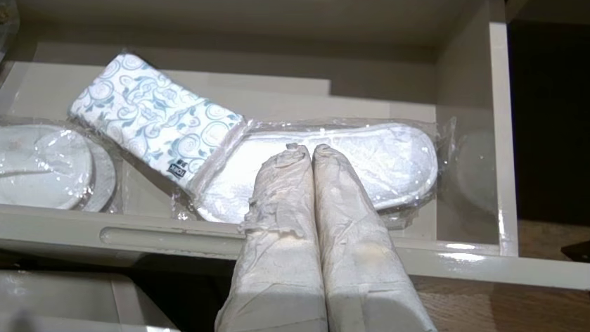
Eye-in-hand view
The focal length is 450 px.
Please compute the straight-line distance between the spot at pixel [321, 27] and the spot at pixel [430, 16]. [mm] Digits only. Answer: 123
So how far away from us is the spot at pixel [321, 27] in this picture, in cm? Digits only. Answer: 55.3
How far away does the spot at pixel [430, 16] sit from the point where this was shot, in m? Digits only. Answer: 0.519
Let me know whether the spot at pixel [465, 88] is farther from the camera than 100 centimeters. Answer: No.
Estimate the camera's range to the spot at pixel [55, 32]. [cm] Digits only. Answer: 56.9
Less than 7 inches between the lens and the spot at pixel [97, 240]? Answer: No.
